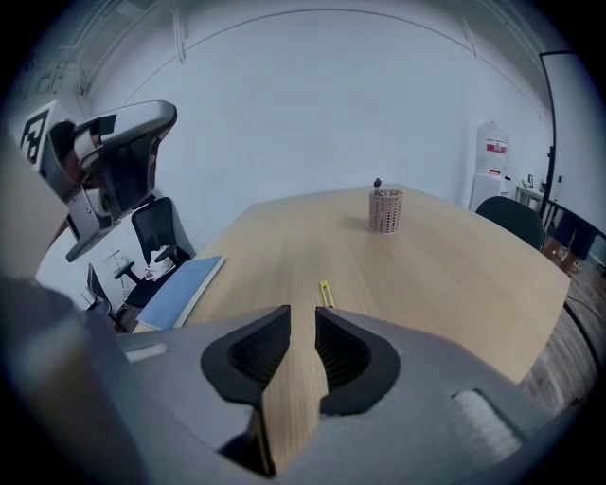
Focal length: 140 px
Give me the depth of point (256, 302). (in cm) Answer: Maybe 21.5 cm.
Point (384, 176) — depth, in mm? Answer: It's about 821 mm away.
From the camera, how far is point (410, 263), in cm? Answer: Somewhere near 22.6 cm.
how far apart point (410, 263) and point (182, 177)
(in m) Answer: My estimate is 1.347 m.
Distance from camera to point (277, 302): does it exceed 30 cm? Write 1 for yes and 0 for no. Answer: 0
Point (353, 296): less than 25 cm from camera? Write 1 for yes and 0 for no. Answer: 1
